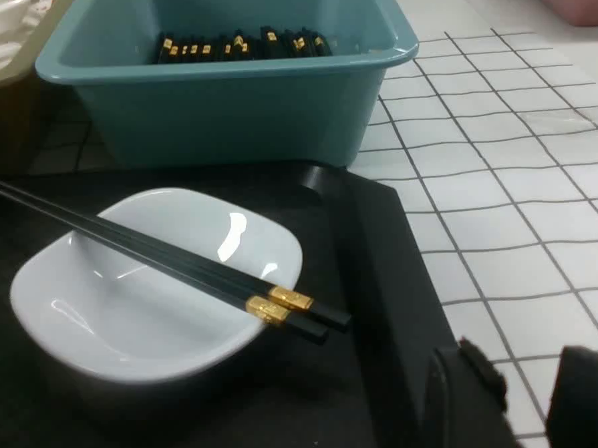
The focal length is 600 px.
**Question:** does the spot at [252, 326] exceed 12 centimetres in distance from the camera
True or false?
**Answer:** True

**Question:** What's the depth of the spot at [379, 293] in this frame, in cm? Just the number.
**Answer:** 27.8

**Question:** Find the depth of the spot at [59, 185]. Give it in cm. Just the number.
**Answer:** 39.1

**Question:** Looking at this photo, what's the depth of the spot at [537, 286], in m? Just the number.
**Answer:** 0.333

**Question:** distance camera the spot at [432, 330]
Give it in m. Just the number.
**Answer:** 0.257

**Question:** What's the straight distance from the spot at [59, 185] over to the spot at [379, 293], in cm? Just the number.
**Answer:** 22.9

